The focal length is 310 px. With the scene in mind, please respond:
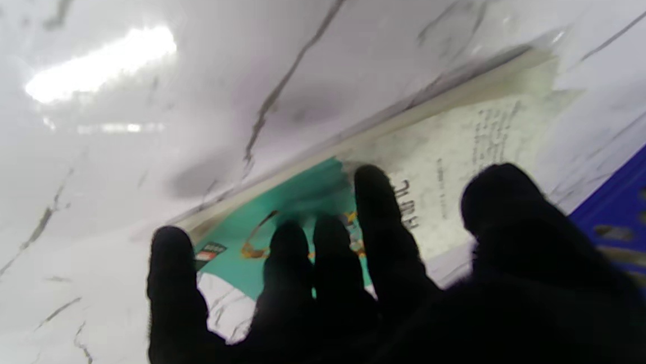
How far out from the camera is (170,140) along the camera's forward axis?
11.6 centimetres

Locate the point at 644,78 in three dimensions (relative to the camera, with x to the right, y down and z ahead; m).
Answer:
(0.201, -0.065, 0.195)

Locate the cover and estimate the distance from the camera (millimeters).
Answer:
(300, 203), 160 millimeters

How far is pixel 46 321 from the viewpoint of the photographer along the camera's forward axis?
0.156m

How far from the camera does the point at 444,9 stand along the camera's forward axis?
0.122m

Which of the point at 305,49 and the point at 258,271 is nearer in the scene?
the point at 305,49

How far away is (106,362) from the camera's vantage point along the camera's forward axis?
19.6cm

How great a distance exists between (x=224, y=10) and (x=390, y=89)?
7.4cm

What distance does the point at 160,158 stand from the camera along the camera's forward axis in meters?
0.119

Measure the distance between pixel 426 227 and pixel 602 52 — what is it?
0.452ft

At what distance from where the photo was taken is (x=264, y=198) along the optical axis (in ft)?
0.490

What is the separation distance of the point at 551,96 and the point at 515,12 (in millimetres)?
67

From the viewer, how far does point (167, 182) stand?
0.128 m

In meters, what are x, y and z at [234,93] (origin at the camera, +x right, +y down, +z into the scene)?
(-0.033, -0.033, 0.113)

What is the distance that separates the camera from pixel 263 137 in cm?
12.9

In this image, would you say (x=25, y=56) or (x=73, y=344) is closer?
(x=25, y=56)

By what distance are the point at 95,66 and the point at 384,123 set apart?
4.46 inches
